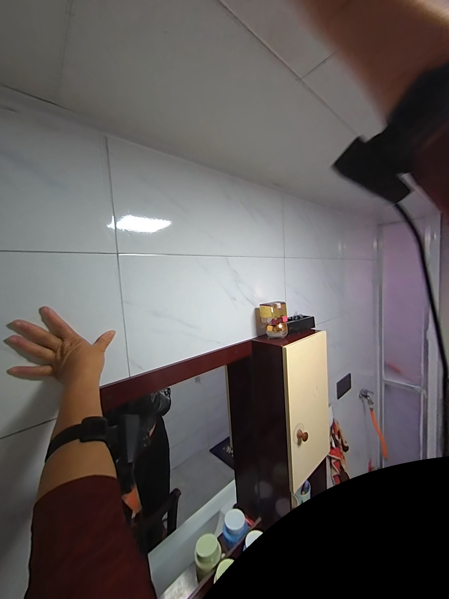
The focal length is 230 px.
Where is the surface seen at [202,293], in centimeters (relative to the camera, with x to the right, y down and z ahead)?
(-6.2, -1.7, 63.4)

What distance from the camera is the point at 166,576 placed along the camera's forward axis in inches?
42.06

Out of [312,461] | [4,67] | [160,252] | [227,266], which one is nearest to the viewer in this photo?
[4,67]

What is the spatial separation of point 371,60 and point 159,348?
1.788 ft

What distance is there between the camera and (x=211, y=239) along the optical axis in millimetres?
638

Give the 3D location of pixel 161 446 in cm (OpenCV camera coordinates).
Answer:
(-32.9, 77.3, 119.9)

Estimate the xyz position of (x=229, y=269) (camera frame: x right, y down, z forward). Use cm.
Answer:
(1.6, -9.1, 68.9)

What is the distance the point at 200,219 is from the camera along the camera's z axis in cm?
61.2

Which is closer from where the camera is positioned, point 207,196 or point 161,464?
point 207,196

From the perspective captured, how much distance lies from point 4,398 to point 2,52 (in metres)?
0.521

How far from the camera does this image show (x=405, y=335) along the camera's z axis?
61.65 inches

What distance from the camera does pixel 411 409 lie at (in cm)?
156.6

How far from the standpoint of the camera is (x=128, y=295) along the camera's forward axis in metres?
0.493

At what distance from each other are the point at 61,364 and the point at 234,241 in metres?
0.530

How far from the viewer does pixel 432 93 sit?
159 millimetres

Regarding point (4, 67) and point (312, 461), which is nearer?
point (4, 67)

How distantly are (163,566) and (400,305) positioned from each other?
2.020 m

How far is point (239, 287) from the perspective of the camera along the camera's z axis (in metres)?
0.722

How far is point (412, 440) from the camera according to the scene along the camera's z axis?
1510mm

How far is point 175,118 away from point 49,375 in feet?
1.801

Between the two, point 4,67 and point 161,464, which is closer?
point 4,67

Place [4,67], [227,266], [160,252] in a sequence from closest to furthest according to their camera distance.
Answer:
[4,67], [160,252], [227,266]

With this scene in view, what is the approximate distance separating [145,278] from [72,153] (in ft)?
0.869
